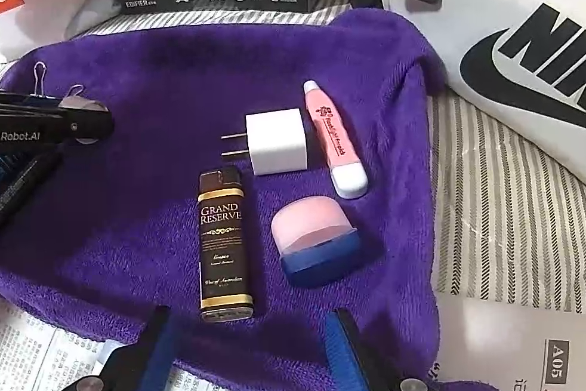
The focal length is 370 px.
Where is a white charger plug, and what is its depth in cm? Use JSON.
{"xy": [278, 142], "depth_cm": 17.6}
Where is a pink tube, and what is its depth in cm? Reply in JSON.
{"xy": [335, 139], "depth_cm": 18.7}
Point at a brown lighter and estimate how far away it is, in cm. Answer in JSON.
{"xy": [224, 247], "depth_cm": 16.5}
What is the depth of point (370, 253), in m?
0.162
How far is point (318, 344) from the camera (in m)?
0.145
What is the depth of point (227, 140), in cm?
21.3
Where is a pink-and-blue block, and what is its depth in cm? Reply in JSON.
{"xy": [314, 241], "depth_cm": 15.1}
